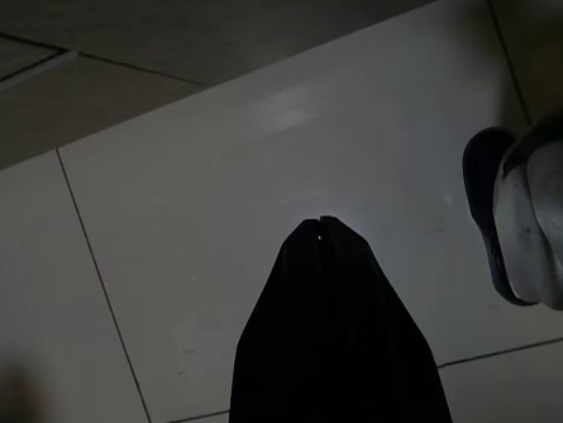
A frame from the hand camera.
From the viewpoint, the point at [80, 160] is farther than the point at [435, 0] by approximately 6.7 inches.
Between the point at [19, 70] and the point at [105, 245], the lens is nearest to the point at [19, 70].
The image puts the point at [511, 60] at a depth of 22.2 inches.
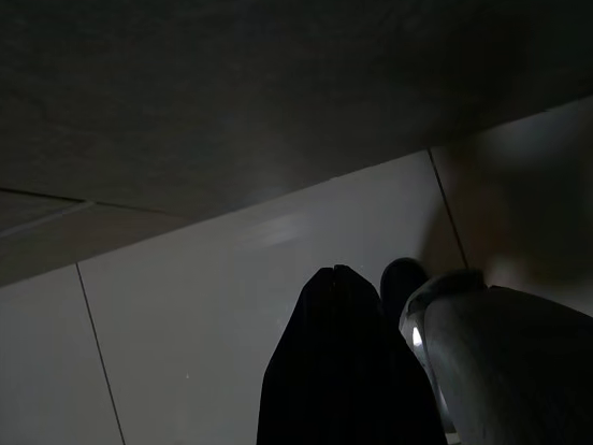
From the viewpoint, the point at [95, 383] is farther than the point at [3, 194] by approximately 18.8 inches.
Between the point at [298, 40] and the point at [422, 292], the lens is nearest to the point at [298, 40].
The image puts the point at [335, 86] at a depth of 8.8 inches.
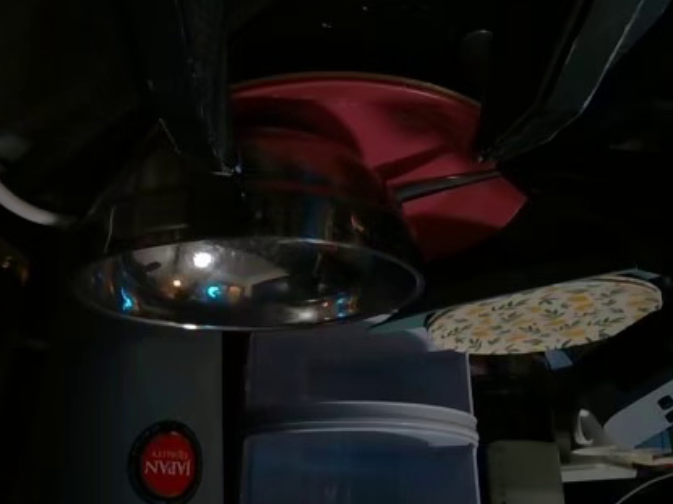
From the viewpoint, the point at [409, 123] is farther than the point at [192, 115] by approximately 9.7 inches.
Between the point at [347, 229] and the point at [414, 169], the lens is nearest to the point at [347, 229].
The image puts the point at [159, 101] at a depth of 3.4 inches.
